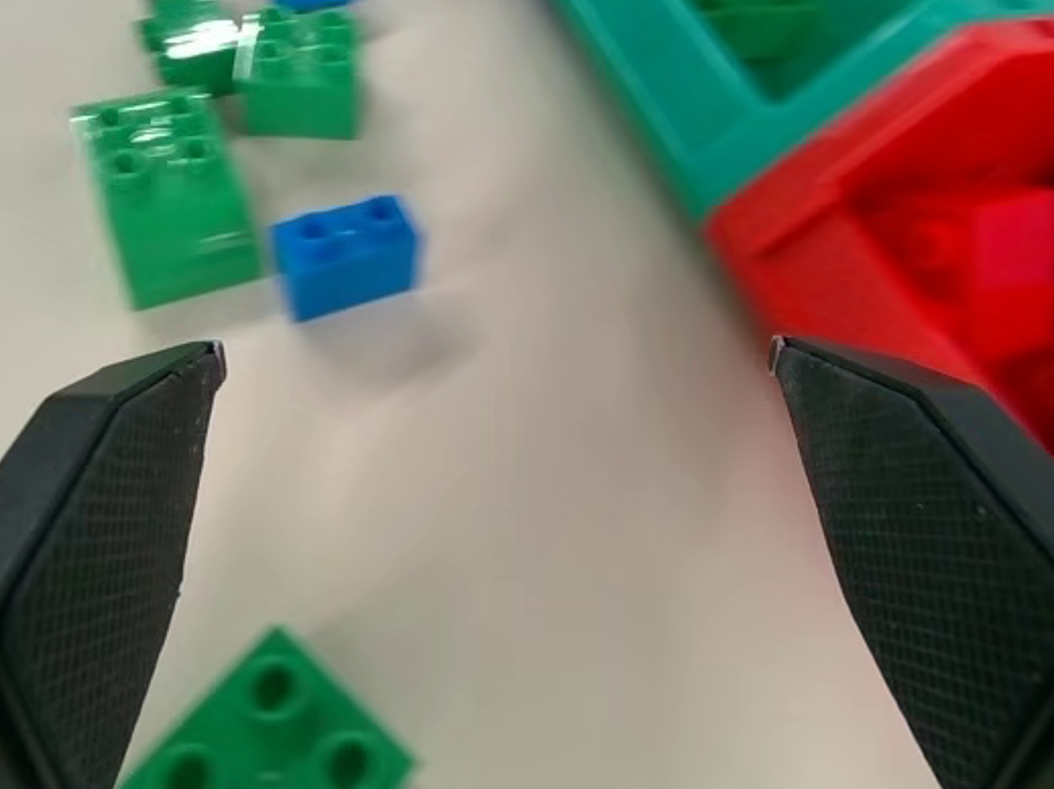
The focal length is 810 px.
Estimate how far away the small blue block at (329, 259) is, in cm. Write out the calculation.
Physical span ≈ 3.3 cm
Opposite edges: (280, 274), (417, 233)
Span in the image = √((417 − 280)² + (274 − 233)²) = 143 px
Depth = focal length × physical span ÷ span in the image = 810 × 3.3 ÷ 143 = 18.7 cm
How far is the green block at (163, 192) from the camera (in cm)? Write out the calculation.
Physical span ≈ 3.1 cm
Opposite edges: (106, 212), (235, 169)
Span in the image = √((235 − 106)² + (212 − 169)²) = 136 px
Depth = focal length × physical span ÷ span in the image = 810 × 3.1 ÷ 136 = 18.5 cm
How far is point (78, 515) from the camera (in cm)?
6.4
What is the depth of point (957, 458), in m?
0.068
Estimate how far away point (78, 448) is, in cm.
6.9
